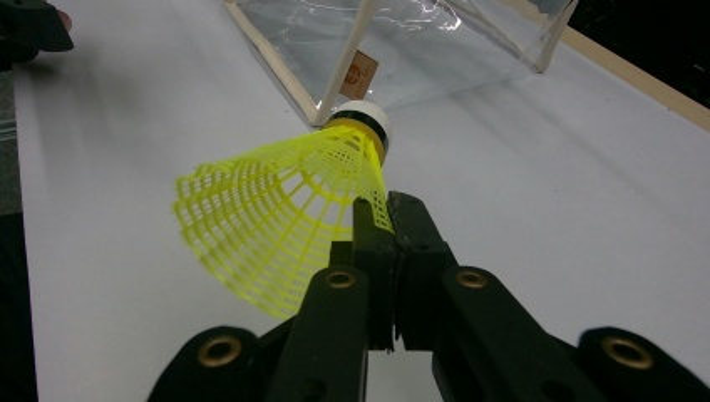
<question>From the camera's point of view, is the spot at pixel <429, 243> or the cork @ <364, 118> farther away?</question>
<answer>cork @ <364, 118></answer>
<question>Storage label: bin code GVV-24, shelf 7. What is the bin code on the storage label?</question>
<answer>The bin code is GVV-24.</answer>
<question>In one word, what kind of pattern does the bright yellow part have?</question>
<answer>Mesh</answer>
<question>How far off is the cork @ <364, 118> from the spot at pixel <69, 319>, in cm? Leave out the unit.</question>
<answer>16.3</answer>
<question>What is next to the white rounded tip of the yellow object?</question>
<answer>A clear plastic item with pale edging</answer>
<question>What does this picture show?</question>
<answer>A black gripper is pinching the skirt of a yellow shuttlecock over a white table, with a clear plastic item behind it.</answer>
